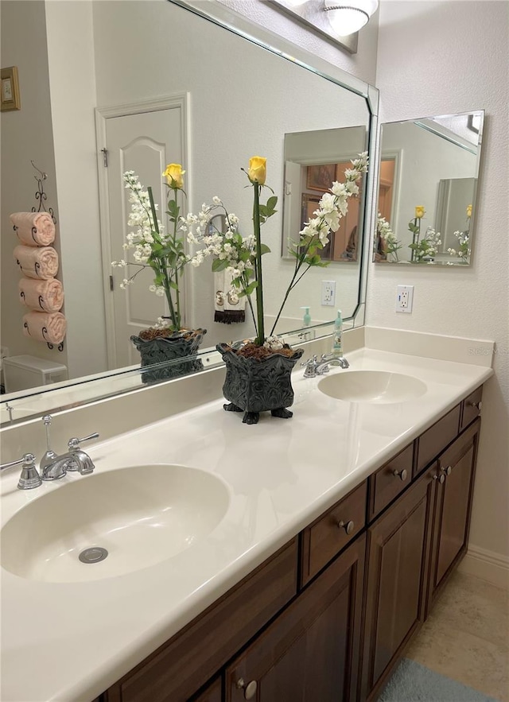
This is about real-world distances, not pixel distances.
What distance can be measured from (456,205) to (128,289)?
1396mm

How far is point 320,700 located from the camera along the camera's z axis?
48.1 inches

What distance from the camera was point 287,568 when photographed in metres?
0.99

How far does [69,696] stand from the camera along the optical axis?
0.58 meters

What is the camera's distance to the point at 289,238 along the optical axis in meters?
2.01

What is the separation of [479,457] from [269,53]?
176cm

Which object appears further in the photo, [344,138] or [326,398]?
[344,138]

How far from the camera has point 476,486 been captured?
224 cm

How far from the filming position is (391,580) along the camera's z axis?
149 cm

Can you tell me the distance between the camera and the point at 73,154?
1191mm

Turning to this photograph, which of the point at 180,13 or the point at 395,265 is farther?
the point at 395,265

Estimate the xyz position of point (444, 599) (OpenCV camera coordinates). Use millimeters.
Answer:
(770, 1007, 2133)

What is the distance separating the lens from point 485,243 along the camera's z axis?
2.06 m

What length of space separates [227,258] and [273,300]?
0.48 meters

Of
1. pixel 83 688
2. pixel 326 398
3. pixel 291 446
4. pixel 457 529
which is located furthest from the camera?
pixel 457 529

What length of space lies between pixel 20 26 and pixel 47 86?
0.11m

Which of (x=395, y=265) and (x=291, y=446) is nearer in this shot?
(x=291, y=446)

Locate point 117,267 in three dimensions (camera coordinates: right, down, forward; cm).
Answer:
(-35, -21, 134)

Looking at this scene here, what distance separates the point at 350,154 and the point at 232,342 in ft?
3.36

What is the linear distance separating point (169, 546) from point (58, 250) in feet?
2.28

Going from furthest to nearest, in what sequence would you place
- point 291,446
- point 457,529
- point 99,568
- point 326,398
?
point 457,529, point 326,398, point 291,446, point 99,568

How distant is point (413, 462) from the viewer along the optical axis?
4.95 feet

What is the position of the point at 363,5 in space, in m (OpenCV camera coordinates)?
(0.40, -1.25, 1.91)
